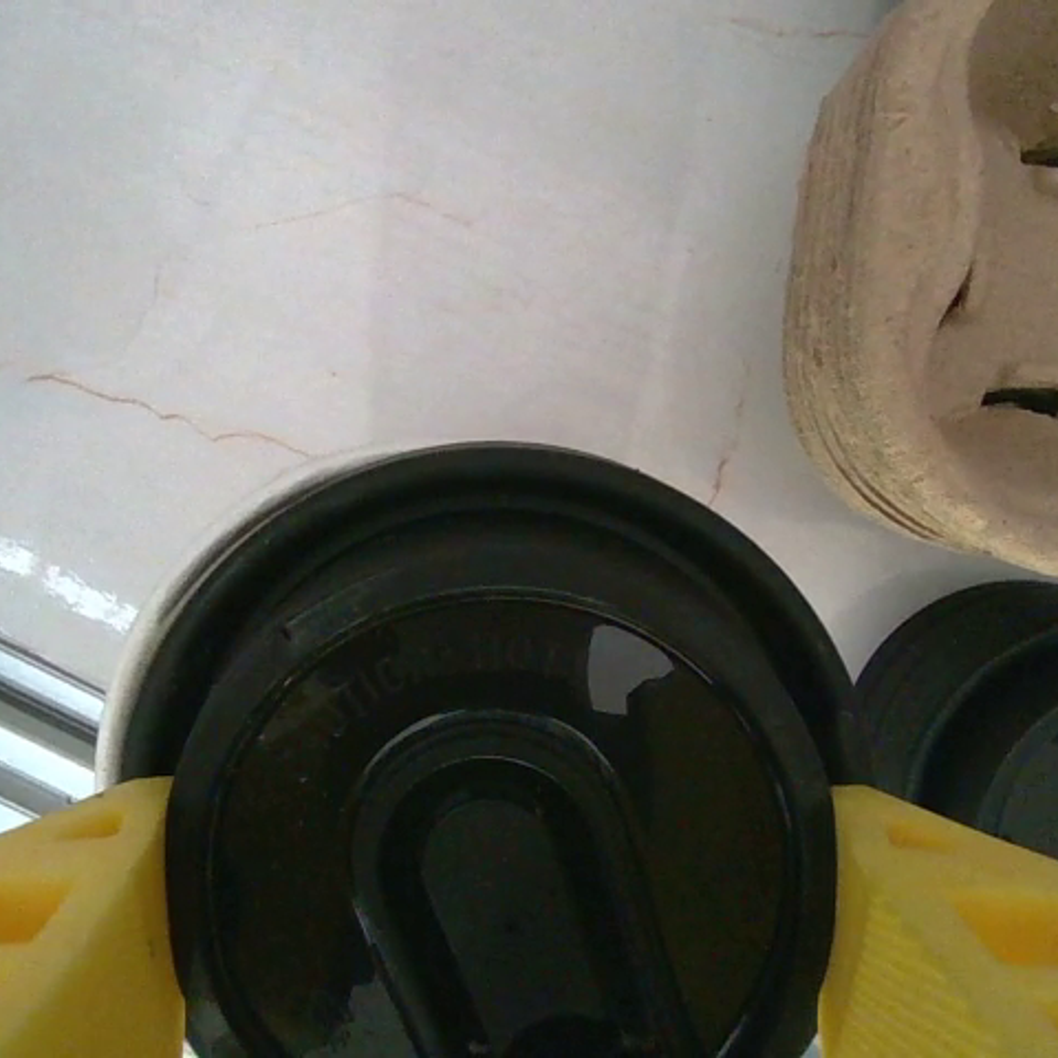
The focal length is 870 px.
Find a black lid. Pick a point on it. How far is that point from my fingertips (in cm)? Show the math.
Where the fingertips would meet: at (508, 839), depth ≈ 9.4 cm
Black lid: at (503, 805), depth ≈ 8.1 cm
Ahead = object depth − fingertip depth = 8.1 − 9.4 = -1.3 cm
Right of the fingertips ≈ -0.1 cm
Down from the fingertips ≈ -0.8 cm
Straight-line distance = √(ahead² + right² + down²) = √((-1.3)² + (-0.1)² + (-0.8)²) = 1.5 cm
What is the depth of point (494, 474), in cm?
9.3
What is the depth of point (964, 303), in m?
0.165
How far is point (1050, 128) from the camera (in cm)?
16.0
